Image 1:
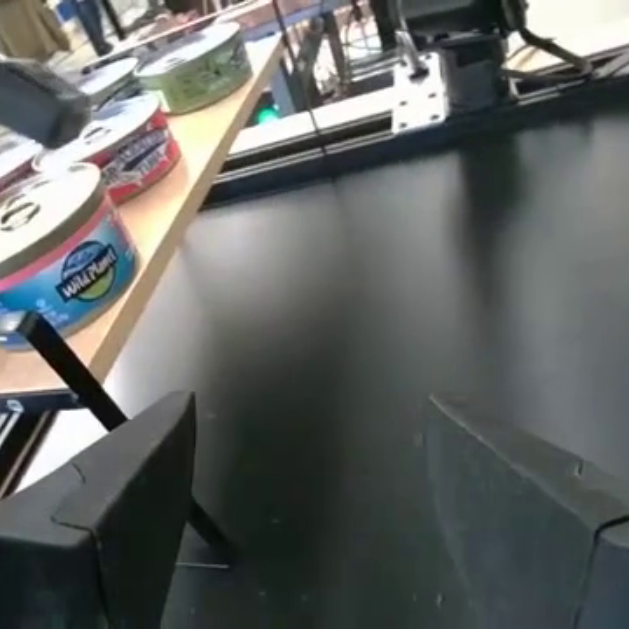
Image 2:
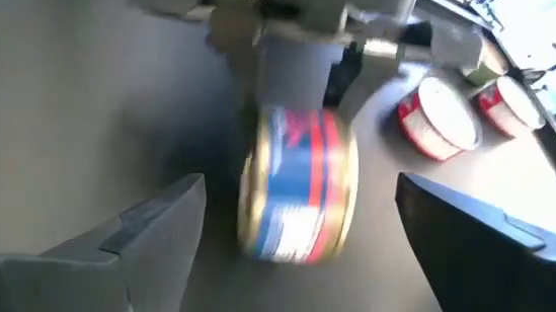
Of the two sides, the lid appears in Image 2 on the right.
